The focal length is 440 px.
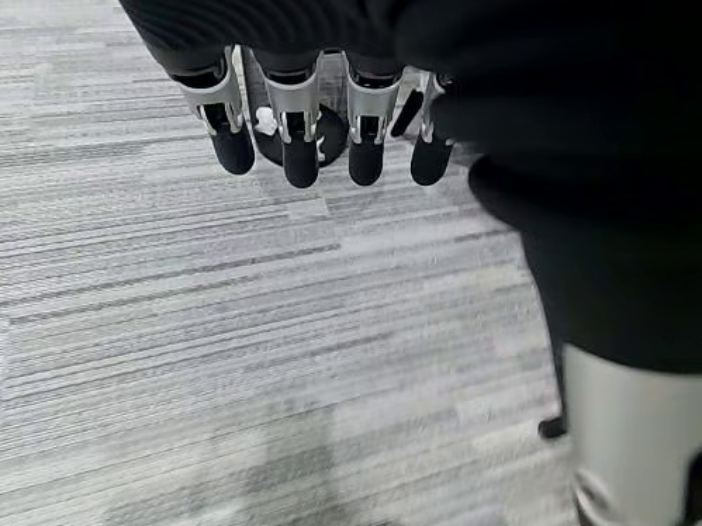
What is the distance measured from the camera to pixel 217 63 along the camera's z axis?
113 mm

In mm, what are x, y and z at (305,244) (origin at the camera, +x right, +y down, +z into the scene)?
(-71, -30, 685)

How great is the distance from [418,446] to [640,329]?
553 mm

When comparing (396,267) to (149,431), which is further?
(396,267)

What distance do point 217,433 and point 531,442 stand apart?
0.41 metres

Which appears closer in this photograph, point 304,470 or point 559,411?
point 304,470

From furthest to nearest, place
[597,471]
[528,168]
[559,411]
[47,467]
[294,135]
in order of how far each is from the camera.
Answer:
[559,411], [47,467], [294,135], [597,471], [528,168]

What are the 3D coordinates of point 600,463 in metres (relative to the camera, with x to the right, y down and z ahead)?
(0.047, 0.038, 0.086)

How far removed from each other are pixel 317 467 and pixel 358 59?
50.6 centimetres

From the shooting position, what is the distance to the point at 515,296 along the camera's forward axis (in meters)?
0.72

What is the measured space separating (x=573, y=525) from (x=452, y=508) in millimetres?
156

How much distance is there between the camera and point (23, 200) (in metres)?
0.62

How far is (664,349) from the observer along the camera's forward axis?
0.07 m

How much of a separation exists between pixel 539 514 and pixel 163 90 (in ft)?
2.88

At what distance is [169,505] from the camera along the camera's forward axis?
1.565 feet

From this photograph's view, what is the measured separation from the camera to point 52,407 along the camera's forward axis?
0.50 m

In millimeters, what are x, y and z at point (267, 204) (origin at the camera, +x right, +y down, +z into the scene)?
(-136, -95, 708)

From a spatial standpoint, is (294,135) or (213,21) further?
(294,135)

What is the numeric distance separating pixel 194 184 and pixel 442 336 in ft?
1.49

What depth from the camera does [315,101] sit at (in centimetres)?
16.0

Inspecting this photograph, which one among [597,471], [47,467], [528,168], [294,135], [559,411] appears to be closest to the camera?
[528,168]

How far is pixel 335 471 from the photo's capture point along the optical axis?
53.3 cm

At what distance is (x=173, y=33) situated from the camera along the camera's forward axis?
79 millimetres
